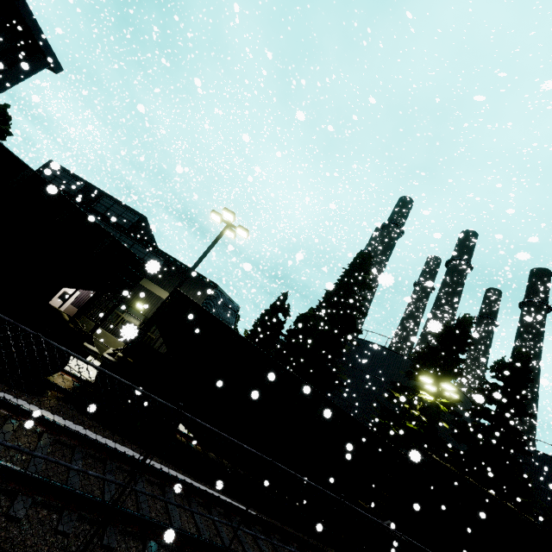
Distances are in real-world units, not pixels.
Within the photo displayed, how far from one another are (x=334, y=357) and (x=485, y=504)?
506 inches

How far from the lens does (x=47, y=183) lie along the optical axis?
23.3 ft

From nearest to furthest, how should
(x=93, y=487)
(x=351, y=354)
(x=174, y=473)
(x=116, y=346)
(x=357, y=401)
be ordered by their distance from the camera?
(x=93, y=487)
(x=174, y=473)
(x=116, y=346)
(x=357, y=401)
(x=351, y=354)

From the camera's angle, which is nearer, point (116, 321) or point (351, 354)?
point (116, 321)

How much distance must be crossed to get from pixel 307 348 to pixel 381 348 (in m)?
8.22

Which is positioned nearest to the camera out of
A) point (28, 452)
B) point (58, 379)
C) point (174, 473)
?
point (28, 452)

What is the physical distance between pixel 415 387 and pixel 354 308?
26.7 ft

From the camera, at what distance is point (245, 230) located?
15.3m

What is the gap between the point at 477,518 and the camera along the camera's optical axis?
12.1 metres

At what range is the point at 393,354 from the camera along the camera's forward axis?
86.5 ft

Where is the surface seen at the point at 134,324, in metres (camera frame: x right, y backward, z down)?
(-8.96, -17.53, 3.10)

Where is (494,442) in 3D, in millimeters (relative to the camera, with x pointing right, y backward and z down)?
(11710, -14781, 8892)

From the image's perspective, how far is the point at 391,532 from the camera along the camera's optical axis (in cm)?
1147

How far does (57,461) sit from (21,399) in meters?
5.10

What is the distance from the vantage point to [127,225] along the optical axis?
23562 mm

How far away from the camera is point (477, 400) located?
217 inches

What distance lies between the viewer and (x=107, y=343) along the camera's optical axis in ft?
55.0

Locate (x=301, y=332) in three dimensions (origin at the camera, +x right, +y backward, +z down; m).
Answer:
(2.40, -26.06, 5.33)

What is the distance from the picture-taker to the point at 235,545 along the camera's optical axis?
6.27 meters

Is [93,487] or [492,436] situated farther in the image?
[492,436]

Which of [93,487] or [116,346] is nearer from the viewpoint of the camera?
[93,487]

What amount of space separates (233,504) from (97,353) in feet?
18.7

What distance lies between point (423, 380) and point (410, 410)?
217cm
